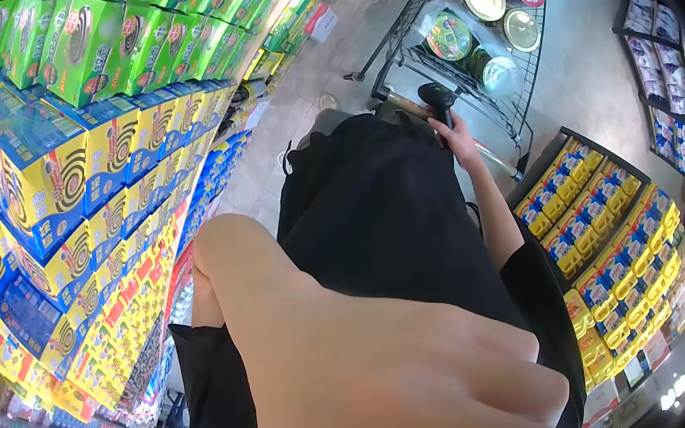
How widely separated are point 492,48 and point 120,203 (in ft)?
3.231

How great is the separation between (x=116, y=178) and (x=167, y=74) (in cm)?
19.6

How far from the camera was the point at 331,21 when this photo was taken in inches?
35.94

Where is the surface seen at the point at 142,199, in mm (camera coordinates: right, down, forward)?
(-390, -31, 404)

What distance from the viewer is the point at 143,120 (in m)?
0.281

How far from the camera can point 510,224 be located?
0.394 meters

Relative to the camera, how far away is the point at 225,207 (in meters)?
1.660

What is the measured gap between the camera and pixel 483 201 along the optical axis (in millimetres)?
441

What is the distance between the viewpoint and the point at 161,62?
0.284 metres

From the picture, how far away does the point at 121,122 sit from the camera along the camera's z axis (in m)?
0.230

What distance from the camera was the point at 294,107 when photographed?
53.46 inches

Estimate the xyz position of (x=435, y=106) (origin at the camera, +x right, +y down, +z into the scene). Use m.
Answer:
(0.202, -0.230, 0.505)

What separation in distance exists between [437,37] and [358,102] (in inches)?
31.94

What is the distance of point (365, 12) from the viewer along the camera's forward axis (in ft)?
3.572

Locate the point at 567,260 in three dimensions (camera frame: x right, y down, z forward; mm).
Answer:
(1266, 250, 1043)
